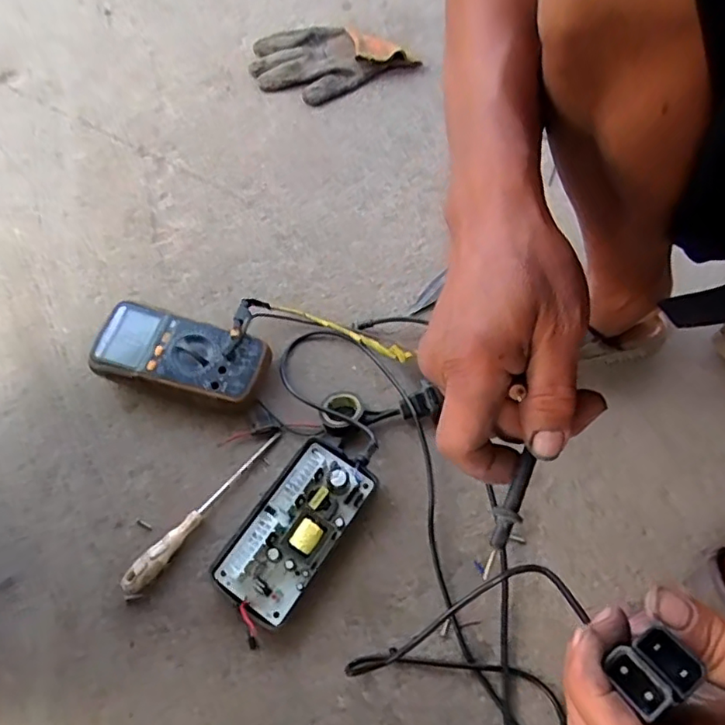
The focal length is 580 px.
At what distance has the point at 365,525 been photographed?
576mm

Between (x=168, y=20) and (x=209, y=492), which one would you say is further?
(x=168, y=20)

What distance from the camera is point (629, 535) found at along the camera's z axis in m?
0.56

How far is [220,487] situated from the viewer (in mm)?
594

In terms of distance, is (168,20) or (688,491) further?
(168,20)

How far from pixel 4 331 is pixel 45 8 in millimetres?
527

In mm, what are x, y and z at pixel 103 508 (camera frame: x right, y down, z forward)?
(-267, 150, 593)

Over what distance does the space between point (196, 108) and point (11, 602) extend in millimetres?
658

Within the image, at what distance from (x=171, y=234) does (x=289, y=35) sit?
37.3cm

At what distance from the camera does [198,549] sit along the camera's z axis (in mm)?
565

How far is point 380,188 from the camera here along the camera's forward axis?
0.76 m

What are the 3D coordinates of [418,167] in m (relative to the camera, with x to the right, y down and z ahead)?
(0.075, -0.262, 0.772)

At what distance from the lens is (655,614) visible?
0.23m

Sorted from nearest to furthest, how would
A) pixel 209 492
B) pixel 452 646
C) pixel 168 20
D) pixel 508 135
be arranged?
1. pixel 508 135
2. pixel 452 646
3. pixel 209 492
4. pixel 168 20

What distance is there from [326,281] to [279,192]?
0.15 metres

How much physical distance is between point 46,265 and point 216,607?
0.47 m

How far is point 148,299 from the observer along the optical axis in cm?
70.2

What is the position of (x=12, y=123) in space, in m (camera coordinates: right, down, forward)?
(-0.494, -0.338, 0.811)

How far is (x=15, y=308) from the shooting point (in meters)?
0.70

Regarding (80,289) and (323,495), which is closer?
(323,495)

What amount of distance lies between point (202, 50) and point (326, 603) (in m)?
0.80

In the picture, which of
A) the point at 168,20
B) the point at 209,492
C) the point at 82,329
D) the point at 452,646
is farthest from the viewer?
the point at 168,20

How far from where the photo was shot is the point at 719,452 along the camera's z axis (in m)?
0.58
